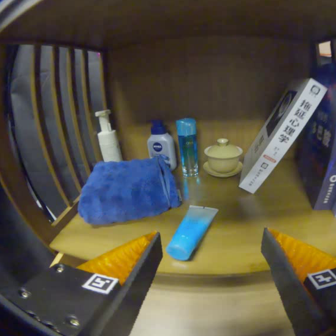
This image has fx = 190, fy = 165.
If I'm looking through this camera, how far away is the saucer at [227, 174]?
The camera's distance to the saucer at [227, 174] comes out to 39.5 cm.
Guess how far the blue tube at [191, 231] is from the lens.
In this image, the depth of the blue tube at [191, 231] is roughly 24.4 cm.
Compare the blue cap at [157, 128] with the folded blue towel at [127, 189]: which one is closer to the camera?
Of the blue cap at [157, 128] and the folded blue towel at [127, 189], nearest the camera position is the folded blue towel.
